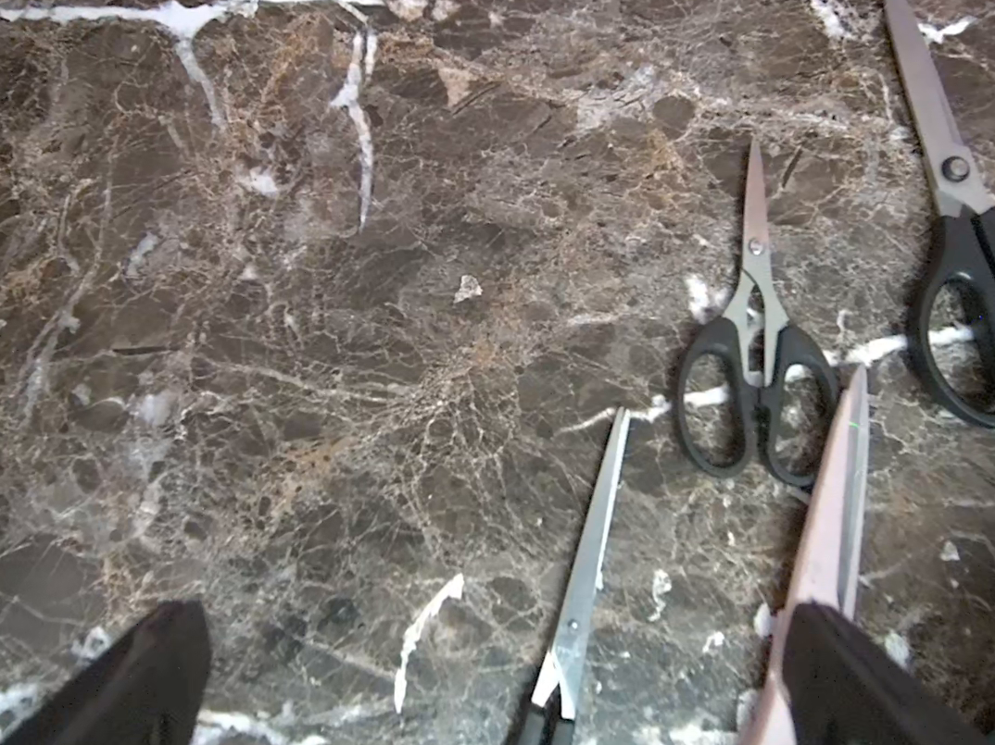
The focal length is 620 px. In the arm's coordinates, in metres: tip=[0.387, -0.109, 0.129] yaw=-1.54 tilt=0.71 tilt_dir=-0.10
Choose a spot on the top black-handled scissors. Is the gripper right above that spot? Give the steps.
Top black-handled scissors: pixel (979, 260)
Going straight down, the gripper lands at: (454, 532)
Error right in the picture ≈ 0.190 m
Error up in the picture ≈ 0.088 m
Picture right, in the arm's axes = (cos(yaw), sin(yaw)) = (cos(-1.54), sin(-1.54)) = (0.031, -1.000)
Picture up, in the arm's axes = (-sin(yaw), cos(yaw)) = (1.000, 0.031)
Move = error right · picture right + error up · picture up = 0.190 · (0.031, -1.000) + 0.088 · (1.000, 0.031) = (0.094, -0.187) m
Target = tip + move = (0.387, -0.109) + (0.094, -0.187) = (0.481, -0.296) m
Distance to move = √(0.094² + (-0.187)²) = 0.209 m
Lined up (within 0.02 m)? 0.209 ≥ 0.02, so no
